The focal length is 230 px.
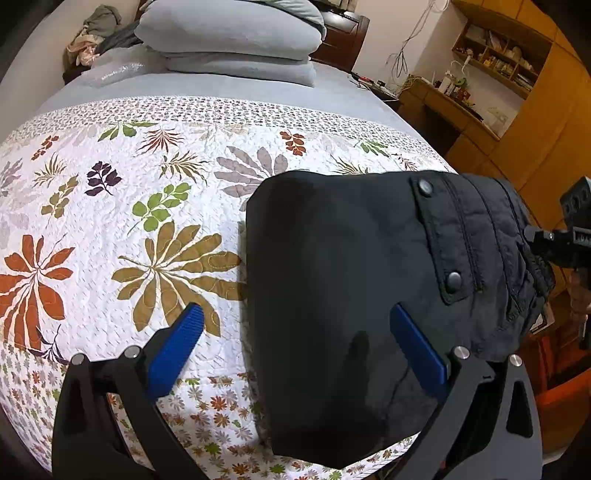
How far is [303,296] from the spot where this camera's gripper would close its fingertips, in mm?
25

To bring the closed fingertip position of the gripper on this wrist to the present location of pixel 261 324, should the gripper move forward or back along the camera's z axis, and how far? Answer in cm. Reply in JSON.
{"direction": "forward", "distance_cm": 3.4}

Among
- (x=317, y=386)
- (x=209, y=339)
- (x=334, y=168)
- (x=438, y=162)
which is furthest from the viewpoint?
(x=438, y=162)

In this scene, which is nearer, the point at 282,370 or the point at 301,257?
the point at 282,370

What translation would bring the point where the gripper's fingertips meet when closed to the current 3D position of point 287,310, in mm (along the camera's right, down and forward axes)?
(-7, 13, 26)

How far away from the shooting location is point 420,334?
83mm

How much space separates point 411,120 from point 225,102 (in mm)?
2041

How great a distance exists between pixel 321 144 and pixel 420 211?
14.09 inches

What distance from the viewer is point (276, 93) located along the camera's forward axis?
0.633 m

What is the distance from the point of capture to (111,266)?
176 mm

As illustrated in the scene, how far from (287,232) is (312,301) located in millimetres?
63

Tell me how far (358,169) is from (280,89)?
496 millimetres

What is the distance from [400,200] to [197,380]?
0.238 m

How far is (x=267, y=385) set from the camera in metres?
0.141

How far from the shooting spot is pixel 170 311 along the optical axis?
0.177 metres

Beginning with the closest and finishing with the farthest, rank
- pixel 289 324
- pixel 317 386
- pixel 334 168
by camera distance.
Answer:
pixel 317 386, pixel 289 324, pixel 334 168

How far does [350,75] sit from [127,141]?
1.745 meters

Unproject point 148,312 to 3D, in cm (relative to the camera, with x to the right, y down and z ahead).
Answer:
(-13.4, 6.3, 16.6)

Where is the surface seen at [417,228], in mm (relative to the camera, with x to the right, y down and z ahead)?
(107, -13, 180)

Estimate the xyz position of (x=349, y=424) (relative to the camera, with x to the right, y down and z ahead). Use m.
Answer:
(0.033, 0.114, 0.107)

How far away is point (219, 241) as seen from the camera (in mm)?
247

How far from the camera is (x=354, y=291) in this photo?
0.150 metres

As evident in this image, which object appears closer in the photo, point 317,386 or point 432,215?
point 317,386

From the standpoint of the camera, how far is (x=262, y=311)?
168 mm

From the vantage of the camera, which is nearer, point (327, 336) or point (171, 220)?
point (327, 336)

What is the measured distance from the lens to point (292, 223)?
0.618 feet

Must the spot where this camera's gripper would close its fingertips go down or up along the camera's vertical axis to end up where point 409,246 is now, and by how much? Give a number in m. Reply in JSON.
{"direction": "up", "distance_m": 0.032}
